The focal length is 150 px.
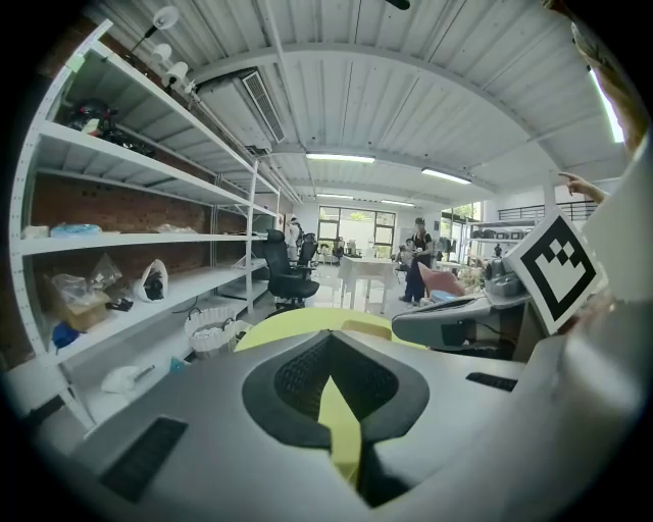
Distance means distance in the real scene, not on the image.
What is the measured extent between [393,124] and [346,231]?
3.701 m

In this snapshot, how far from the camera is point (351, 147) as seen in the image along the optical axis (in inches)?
103.76

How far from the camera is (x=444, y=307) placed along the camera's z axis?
0.509 feet

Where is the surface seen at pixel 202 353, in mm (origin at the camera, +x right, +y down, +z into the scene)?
(-866, 664, 792)

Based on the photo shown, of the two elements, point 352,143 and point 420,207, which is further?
point 420,207

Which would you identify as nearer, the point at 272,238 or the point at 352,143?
the point at 272,238

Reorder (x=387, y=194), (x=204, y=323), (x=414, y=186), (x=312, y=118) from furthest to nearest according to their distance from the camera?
(x=387, y=194) > (x=414, y=186) > (x=312, y=118) > (x=204, y=323)

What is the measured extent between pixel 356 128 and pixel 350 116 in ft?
0.983

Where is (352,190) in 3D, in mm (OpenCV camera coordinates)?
(789, -2152, 4643)

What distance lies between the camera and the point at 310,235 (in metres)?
2.850

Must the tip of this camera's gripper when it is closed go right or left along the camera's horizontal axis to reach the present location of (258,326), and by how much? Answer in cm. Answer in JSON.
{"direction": "left", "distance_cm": 25.5}

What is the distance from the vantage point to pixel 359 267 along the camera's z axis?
210.4cm

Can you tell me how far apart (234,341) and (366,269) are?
69.42 inches

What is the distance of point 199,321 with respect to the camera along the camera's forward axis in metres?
1.008

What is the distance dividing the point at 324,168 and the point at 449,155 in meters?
2.907

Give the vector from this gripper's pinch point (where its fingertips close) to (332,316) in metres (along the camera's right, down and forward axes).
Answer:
(0.011, 0.202, 0.531)

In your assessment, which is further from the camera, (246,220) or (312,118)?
(246,220)

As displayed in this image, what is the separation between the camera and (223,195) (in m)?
1.239

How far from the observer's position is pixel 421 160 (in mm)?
2625

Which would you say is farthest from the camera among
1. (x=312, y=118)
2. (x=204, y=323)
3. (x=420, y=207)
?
(x=420, y=207)

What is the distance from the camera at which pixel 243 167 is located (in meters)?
1.599

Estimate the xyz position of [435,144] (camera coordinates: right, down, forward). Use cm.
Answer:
(190.5, -201.7, 203.8)

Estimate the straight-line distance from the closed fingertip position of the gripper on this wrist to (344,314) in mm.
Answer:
600

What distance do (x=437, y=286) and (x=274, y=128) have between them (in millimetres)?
2875

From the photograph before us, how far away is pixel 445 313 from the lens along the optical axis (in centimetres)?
11.1

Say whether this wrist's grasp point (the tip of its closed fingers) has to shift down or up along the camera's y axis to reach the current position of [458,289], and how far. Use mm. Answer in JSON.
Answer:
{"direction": "down", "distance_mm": 209}

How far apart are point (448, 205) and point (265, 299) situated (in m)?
6.339
